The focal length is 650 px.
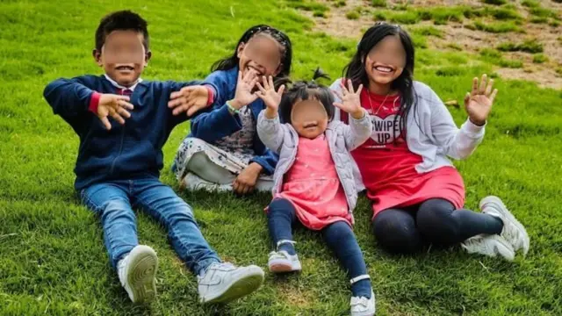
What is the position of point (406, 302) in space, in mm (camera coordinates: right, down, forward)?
(672, 776, 3482)

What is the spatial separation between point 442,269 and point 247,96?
1.49 meters

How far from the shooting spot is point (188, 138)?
4.38 m

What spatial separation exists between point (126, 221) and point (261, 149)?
1.43 m

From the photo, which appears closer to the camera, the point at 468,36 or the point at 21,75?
the point at 21,75

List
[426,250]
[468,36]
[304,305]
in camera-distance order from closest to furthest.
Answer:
[304,305], [426,250], [468,36]

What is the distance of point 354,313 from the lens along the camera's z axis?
10.6 feet

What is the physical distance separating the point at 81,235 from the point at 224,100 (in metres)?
1.42

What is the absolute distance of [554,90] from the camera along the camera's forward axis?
340 inches

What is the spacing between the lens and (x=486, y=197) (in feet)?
14.2

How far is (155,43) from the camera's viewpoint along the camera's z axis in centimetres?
915

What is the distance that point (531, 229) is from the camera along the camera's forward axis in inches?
173

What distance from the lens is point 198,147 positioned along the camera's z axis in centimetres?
428

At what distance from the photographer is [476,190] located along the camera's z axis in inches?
198

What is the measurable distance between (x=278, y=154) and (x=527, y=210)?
1.88 metres

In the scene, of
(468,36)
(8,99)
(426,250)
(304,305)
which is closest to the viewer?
(304,305)

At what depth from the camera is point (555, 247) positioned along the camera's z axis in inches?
165

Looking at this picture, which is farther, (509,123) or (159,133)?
(509,123)

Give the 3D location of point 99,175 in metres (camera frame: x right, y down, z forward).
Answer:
(-1.06, 0.10, 3.78)

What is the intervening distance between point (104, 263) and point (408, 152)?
2.12 m

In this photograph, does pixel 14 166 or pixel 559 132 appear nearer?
pixel 14 166

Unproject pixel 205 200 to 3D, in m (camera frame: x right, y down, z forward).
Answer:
(-0.50, 0.28, 4.33)

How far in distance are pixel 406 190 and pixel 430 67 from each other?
5.48 metres
